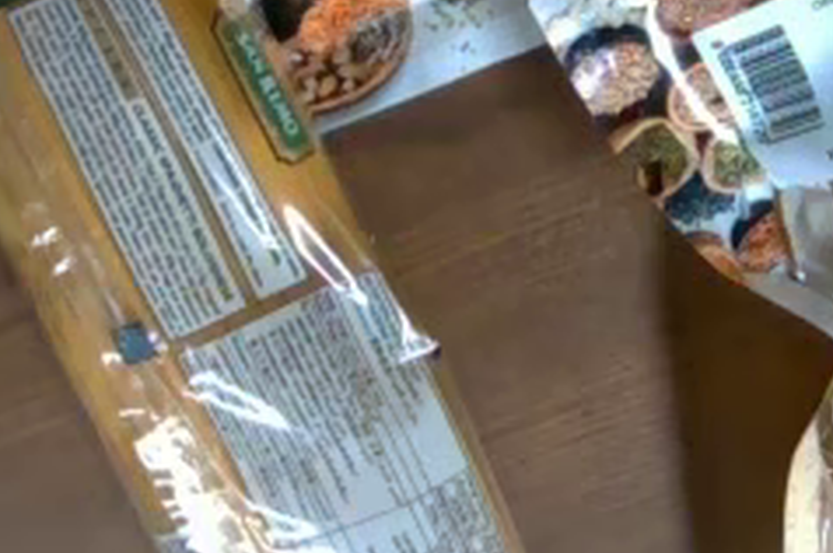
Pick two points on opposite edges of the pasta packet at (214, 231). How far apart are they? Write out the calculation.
Physical size ≈ 7.2 cm
Edge pixels: (35, 307), (338, 179)
Size in pixels = √((338 - 35)² + (307 - 179)²) = 329 px
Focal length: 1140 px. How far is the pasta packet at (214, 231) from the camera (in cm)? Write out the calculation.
Depth = focal length × physical size / size in pixels = 1140 × 7.2 / 329 = 24.9 cm
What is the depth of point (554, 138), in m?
0.273
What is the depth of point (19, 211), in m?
0.239
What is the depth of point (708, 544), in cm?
28.4
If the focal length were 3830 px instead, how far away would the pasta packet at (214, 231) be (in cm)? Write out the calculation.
Depth = focal length × physical size / size in pixels = 3830 × 7.2 / 329 = 83.8 cm
